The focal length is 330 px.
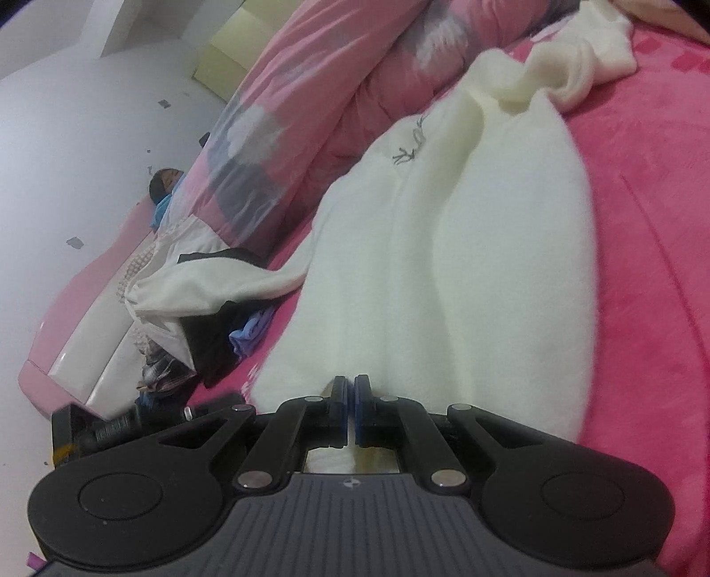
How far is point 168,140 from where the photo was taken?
1.619 meters

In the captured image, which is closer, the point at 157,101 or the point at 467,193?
the point at 467,193

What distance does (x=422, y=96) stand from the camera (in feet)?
1.773

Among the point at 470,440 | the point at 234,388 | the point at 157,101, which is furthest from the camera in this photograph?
the point at 157,101

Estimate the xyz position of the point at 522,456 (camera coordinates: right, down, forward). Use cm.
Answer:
(3.8, 3.4, 6.2)

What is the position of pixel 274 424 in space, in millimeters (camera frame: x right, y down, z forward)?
(-21, 32, 82)

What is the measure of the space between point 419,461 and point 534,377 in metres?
0.070

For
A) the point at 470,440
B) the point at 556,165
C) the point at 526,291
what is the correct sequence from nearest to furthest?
the point at 470,440 → the point at 526,291 → the point at 556,165

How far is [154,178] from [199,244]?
3.324 feet

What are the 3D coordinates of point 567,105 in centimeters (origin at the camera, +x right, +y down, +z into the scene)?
(17.5, -16.3, 19.2)

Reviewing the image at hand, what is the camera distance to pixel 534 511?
4.5 centimetres

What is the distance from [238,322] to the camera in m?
0.430

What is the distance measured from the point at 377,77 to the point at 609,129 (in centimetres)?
51.6

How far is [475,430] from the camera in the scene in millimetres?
78

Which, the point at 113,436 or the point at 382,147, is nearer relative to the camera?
the point at 113,436

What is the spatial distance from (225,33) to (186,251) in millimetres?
2074

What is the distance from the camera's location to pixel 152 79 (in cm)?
163.6

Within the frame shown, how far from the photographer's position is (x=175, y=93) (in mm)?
1753

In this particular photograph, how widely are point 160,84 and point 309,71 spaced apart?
210.8 cm

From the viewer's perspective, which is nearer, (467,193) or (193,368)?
(467,193)

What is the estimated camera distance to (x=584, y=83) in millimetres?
174

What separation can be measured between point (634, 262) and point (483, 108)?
26.8 cm

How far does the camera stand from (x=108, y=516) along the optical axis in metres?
0.038
